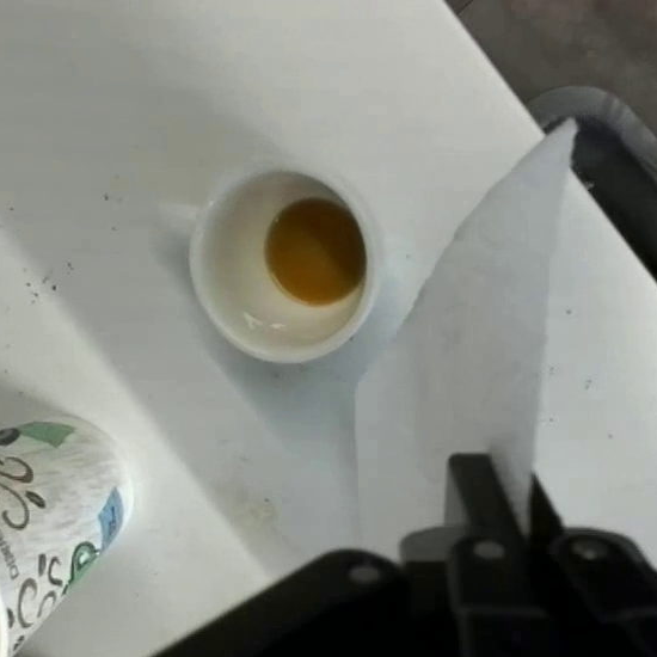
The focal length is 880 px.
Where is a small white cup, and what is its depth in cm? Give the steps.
Position in the image: (286, 330)
Edge pixels: (286, 167), (286, 362)
Size in the image = 362 - 167 = 195 px
True size ~ 6.2 cm
Depth = focal length * true size / size in the image = 880 * 6.2 / 195 = 28.0 cm
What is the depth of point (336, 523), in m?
0.346
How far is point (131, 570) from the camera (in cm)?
37.5
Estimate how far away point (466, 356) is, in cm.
18.2
